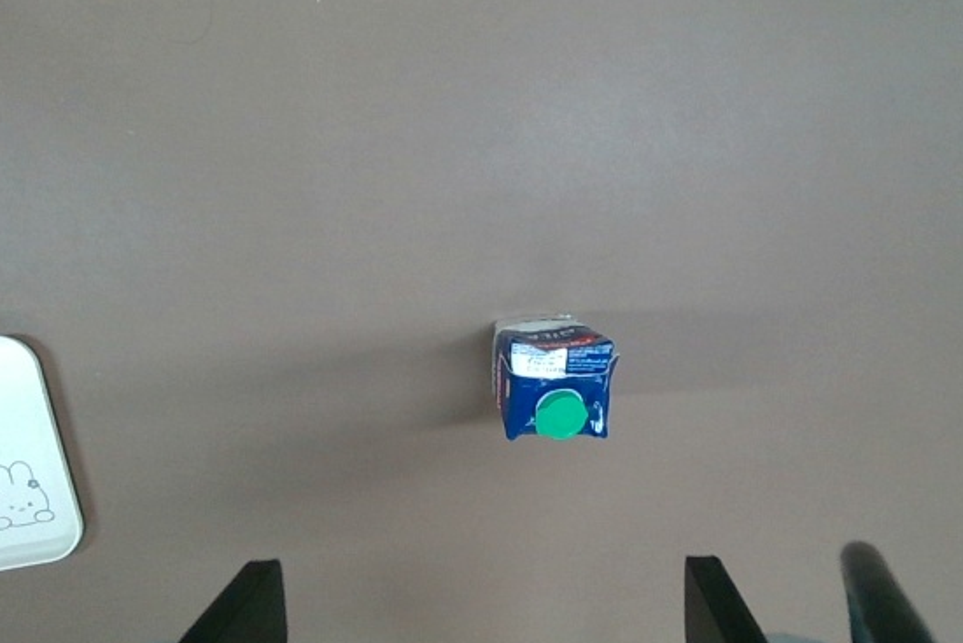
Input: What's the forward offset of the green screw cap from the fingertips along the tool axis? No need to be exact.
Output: 0.27m
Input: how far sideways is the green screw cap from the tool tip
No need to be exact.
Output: Right by 0.03m
